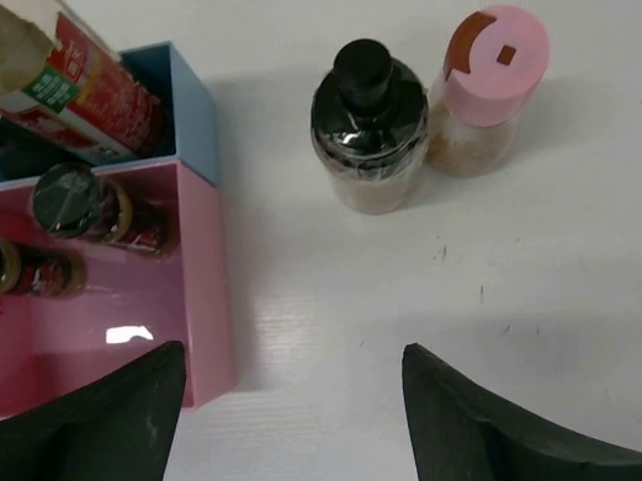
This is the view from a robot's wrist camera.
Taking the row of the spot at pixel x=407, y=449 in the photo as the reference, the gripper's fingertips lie above it.
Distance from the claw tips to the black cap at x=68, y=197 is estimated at 176 mm.
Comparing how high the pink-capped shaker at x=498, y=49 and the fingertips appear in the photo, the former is higher.
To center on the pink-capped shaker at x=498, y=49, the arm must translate right.
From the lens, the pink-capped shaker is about 226 mm away.
